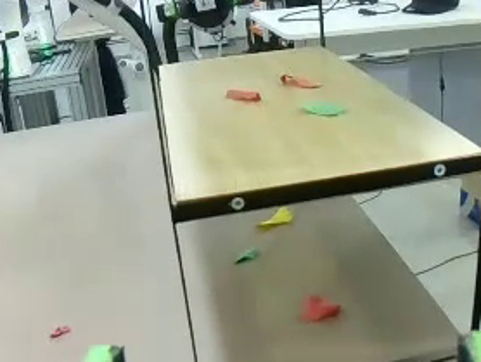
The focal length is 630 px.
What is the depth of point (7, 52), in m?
2.258
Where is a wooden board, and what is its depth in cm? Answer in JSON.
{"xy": [263, 151], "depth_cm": 42.2}
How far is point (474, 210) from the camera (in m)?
2.350
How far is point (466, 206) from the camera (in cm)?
244.1
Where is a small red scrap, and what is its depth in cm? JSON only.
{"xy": [317, 307], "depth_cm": 51.9}
